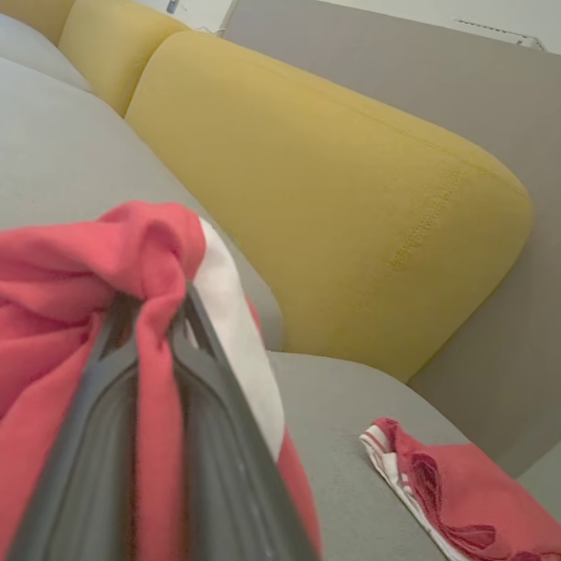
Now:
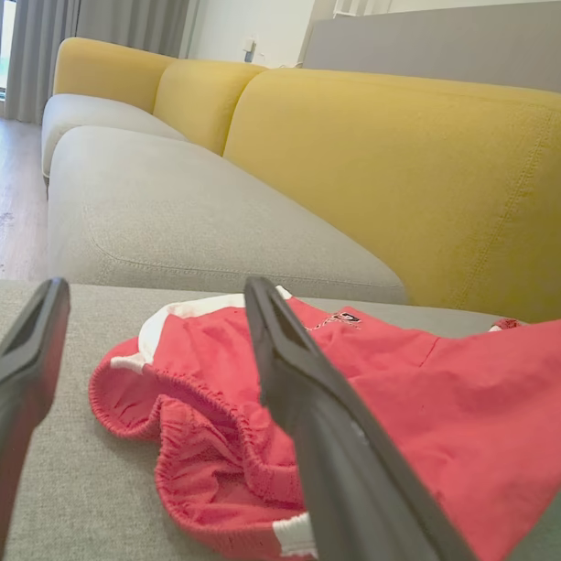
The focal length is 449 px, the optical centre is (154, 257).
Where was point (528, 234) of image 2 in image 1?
[411, 285]
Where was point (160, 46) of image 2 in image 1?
out of view
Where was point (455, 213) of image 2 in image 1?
[347, 249]
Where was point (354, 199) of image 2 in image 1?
[250, 205]
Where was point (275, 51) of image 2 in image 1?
[199, 9]
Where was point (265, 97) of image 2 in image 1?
[180, 62]
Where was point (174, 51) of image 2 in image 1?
out of view
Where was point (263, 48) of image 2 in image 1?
[187, 1]
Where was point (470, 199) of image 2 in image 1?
[365, 239]
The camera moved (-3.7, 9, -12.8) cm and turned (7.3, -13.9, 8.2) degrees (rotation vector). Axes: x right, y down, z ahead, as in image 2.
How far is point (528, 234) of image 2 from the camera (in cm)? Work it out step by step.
Match in image 1: (411, 285)
Lens distortion: too large to triangulate
Depth ≈ 67.8 cm
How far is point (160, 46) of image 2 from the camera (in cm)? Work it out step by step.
Match in image 1: out of view, so can't triangulate
Depth ≈ 349.6 cm
